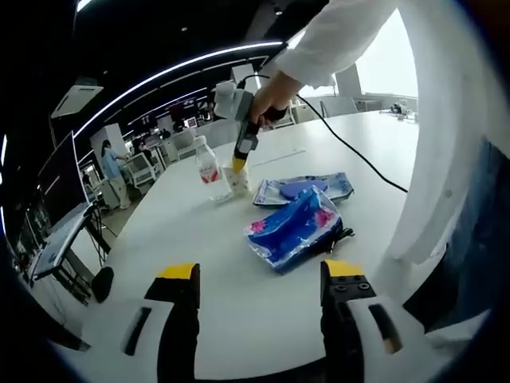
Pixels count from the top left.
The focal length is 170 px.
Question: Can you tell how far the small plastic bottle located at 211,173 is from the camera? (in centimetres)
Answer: about 39.2 centimetres

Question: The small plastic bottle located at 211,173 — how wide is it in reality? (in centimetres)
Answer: about 4.9 centimetres

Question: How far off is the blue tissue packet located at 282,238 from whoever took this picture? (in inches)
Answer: about 9.5 inches

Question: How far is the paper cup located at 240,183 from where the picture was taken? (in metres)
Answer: about 0.418 metres

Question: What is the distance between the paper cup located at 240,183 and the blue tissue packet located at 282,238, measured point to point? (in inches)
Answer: about 8.4 inches

